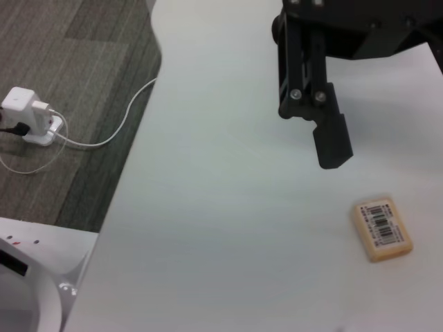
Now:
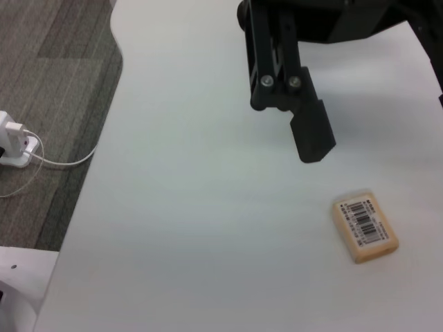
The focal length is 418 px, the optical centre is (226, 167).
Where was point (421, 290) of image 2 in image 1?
[431, 291]
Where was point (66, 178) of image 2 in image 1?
[88, 159]
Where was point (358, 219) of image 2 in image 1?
[377, 222]
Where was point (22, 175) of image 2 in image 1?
[45, 153]
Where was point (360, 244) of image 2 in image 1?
[377, 245]
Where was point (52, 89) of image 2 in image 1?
[78, 71]
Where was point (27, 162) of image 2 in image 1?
[50, 141]
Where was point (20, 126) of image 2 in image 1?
[46, 105]
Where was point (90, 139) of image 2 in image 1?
[112, 122]
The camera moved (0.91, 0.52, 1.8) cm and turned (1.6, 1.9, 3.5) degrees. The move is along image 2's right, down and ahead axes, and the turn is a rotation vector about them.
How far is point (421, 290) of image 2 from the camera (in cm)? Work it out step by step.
Match in image 1: (431, 291)
Lens distortion: small
With the camera's turn undone = (431, 291) rotated by (-1.6, -1.9, -3.5) degrees = (423, 289)
Shift in x = 423 − 421 = 2 px, too small to triangulate
Depth ≈ 20.5 cm
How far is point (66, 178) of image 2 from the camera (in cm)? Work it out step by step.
Match in image 1: (88, 159)
Lens distortion: small
With the camera's turn undone = (88, 159) rotated by (-1.6, -1.9, -3.5) degrees = (73, 180)
Shift in x = 73 − 66 = 7 px, too small to triangulate
Depth ≈ 120.1 cm
